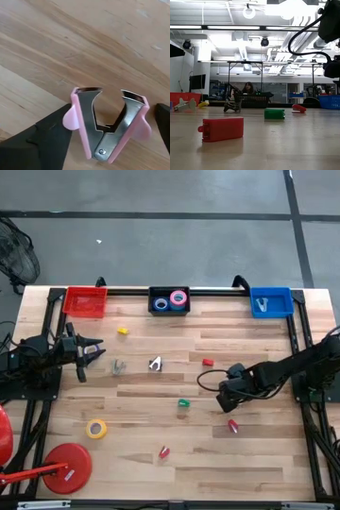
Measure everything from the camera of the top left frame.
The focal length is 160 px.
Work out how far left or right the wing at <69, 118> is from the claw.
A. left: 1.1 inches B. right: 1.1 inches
A
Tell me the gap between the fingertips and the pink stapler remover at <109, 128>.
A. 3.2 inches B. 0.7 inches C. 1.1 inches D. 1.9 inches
B
